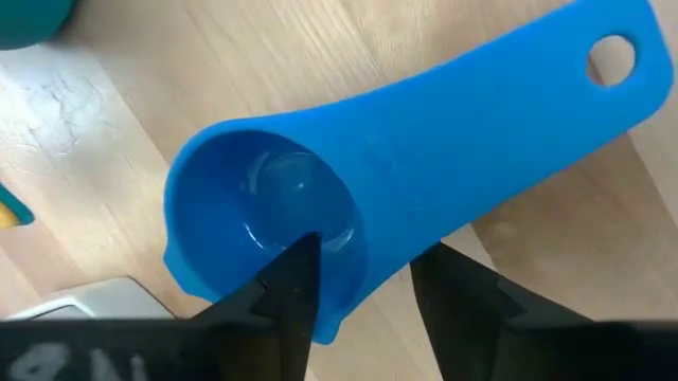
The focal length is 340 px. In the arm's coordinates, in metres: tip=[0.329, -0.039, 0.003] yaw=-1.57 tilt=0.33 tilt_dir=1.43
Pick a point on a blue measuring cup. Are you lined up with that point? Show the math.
Blue measuring cup: pixel (317, 201)
Where the gripper would land: (380, 227)
Offset right in the picture ≈ -0.023 m
Offset up in the picture ≈ 0.009 m
Picture right, in the arm's axes = (cos(yaw), sin(yaw)) = (cos(-1.57), sin(-1.57)) = (0.001, -1.000)
Picture up, in the arm's axes = (-sin(yaw), cos(yaw)) = (1.000, 0.001)
Move = offset right × picture right + offset up × picture up = -0.023 × (0.001, -1.000) + 0.009 × (1.000, 0.001) = (0.009, 0.023) m
New position = tip + move = (0.329, -0.039) + (0.009, 0.023) = (0.338, -0.016) m
Length of the move = √(0.009² + 0.023²) = 0.025 m
Lined up (within 0.02 m)? 0.025 ≥ 0.02, so no
